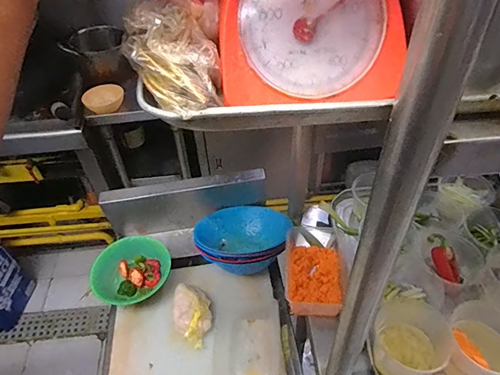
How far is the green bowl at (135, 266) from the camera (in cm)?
87.1
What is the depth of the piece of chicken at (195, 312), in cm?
80.2
